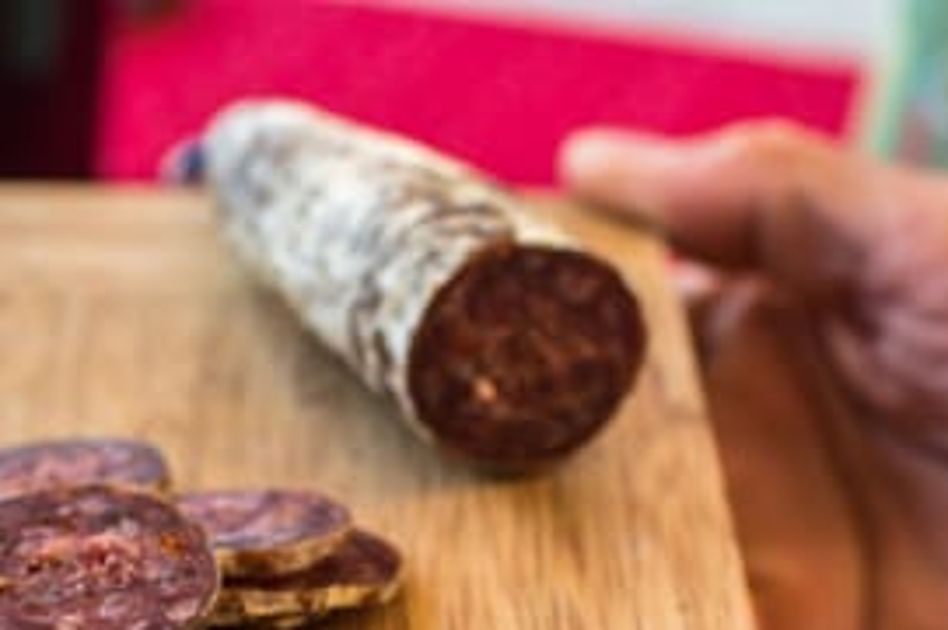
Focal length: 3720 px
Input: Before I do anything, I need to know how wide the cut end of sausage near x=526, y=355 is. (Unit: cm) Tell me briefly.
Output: 4.5 cm or so.
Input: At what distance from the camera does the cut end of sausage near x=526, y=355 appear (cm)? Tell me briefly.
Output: Somewhere near 68.1 cm.
